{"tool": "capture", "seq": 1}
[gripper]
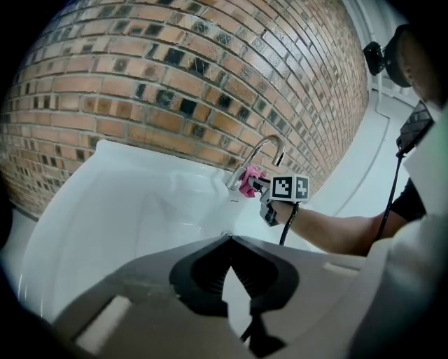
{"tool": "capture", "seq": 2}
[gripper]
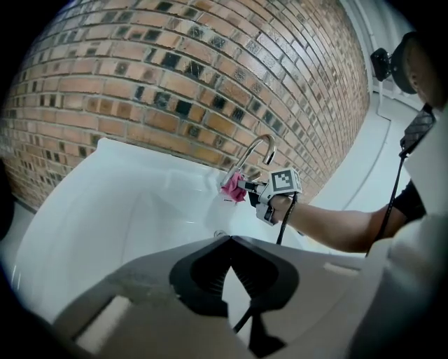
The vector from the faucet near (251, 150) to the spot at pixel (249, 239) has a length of 0.326 m.
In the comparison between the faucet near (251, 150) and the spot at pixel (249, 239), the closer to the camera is the spot at pixel (249, 239).
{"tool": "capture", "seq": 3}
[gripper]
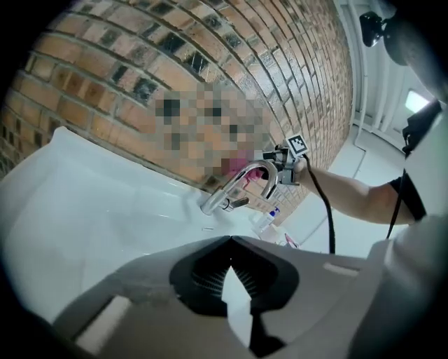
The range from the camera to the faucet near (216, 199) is 0.344 m.
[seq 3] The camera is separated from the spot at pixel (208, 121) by 0.261 m.
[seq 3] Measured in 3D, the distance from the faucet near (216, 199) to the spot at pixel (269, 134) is 0.316 m.
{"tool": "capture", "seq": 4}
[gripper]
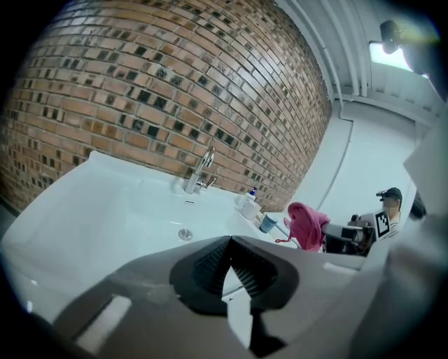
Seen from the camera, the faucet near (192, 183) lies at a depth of 0.503 m.
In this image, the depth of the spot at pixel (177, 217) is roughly 0.399 m.
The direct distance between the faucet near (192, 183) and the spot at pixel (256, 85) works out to 0.658 m.
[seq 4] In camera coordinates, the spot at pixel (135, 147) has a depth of 0.377 m.
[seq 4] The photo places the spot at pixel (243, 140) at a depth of 0.607 m.
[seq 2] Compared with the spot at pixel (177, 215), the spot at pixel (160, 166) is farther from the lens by 0.052 m.
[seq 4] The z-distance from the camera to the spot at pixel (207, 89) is 0.399 m.
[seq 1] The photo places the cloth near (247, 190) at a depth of 0.390 m.
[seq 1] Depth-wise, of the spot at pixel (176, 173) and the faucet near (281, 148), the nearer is the faucet near (281, 148).
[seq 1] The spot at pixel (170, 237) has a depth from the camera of 0.227 m.
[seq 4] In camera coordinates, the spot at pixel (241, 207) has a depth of 0.672 m.
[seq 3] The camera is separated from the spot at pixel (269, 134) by 0.374 m.
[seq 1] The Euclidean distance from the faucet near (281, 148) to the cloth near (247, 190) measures 0.196 m.
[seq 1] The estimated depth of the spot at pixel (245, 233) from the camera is 0.353 m.
